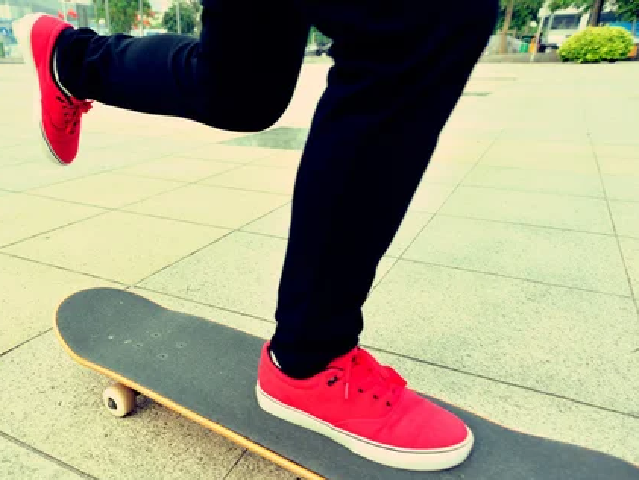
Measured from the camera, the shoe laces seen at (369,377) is 0.787 metres away.
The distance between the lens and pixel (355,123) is 0.641 metres.
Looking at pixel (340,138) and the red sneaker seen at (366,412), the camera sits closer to pixel (340,138).
